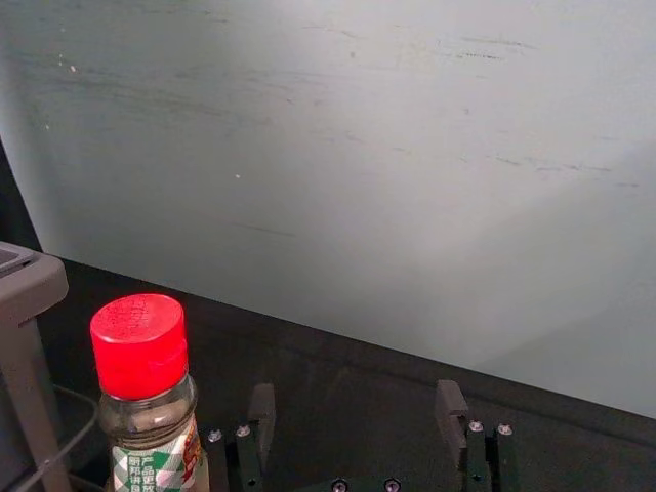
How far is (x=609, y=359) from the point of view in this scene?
0.636m

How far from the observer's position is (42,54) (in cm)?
70.5

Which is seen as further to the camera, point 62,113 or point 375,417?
point 62,113

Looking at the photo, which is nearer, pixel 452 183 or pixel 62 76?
pixel 452 183

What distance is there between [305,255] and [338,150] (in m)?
0.198

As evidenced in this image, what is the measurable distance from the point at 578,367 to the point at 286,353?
548 millimetres

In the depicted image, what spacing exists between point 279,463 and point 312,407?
0.051 m

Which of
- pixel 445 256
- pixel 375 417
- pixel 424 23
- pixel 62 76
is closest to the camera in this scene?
pixel 375 417

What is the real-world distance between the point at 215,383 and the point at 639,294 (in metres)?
0.601

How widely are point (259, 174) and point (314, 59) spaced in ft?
0.662

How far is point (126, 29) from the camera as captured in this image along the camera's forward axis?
2.101 feet

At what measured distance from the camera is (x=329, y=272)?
2.360ft

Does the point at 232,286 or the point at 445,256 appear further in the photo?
the point at 232,286

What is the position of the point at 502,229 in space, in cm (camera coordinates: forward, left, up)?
(59.9, -26.1, 2.7)

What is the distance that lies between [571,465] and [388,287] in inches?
16.72

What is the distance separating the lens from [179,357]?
0.139 metres

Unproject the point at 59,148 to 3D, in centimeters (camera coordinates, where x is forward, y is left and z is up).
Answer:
(77.9, 52.1, 19.3)

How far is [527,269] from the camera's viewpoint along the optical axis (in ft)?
2.013

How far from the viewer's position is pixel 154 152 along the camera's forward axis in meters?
0.719

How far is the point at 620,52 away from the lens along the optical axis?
1.553 ft

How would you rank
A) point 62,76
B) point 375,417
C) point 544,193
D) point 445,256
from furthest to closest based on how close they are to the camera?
1. point 62,76
2. point 445,256
3. point 544,193
4. point 375,417

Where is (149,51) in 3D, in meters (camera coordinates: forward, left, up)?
(0.645, 0.287, 0.315)

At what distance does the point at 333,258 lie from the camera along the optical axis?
0.705m
